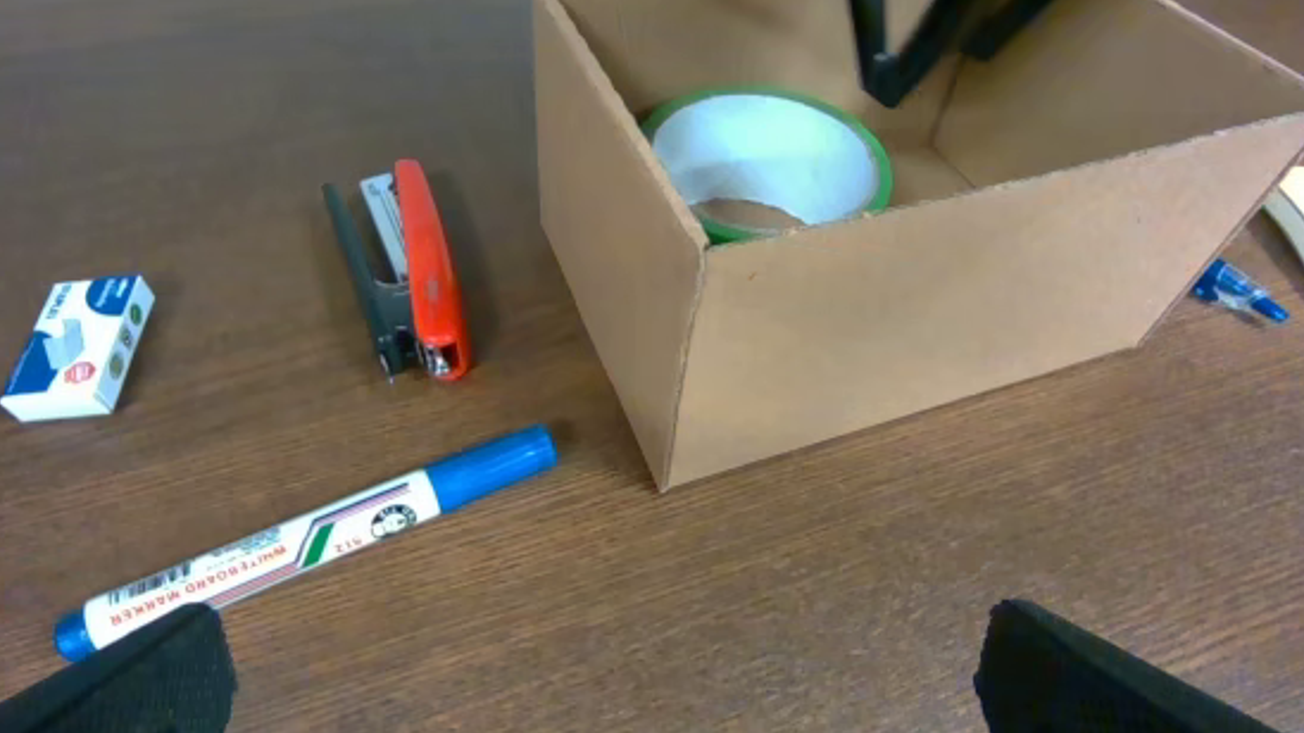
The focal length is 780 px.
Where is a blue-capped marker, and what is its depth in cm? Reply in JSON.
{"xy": [267, 558], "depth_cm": 20.9}
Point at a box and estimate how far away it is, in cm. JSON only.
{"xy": [86, 331], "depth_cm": 25.4}
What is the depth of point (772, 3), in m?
0.27
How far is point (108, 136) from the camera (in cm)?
34.6
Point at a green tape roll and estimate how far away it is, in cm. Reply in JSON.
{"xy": [753, 143], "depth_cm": 28.1}
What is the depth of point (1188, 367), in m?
0.28
